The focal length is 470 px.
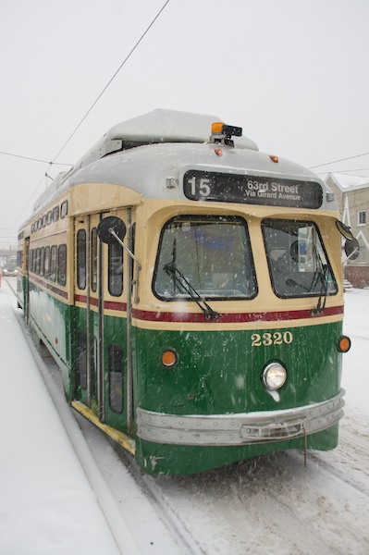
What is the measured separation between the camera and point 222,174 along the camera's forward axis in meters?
3.89

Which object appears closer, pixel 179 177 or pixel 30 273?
pixel 179 177

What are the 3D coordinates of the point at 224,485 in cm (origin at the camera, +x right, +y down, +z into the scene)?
(35, 184, 418)

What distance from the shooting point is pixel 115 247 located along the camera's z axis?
4.35 metres

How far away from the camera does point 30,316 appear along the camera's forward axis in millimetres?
10992

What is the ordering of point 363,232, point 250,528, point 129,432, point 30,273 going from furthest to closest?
point 363,232 > point 30,273 > point 129,432 > point 250,528

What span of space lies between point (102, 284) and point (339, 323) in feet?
7.46

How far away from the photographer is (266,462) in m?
4.63

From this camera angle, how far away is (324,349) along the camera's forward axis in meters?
4.17

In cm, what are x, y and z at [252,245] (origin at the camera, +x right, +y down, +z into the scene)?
(58, -27, 403)

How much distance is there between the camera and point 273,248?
4.13 metres

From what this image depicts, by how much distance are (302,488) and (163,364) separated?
170 cm

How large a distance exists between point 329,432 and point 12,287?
105 ft

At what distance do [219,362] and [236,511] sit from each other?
46.5 inches

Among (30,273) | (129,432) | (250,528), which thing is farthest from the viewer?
(30,273)

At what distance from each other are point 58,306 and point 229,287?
3002 millimetres

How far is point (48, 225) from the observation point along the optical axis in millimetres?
7266

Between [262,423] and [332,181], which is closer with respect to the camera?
[262,423]

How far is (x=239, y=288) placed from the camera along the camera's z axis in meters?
3.96

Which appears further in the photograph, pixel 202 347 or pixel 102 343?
pixel 102 343

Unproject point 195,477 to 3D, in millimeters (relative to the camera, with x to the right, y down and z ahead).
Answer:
(102, 1838, 4336)

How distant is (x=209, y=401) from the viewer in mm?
3742

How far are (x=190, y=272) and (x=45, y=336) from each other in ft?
14.7
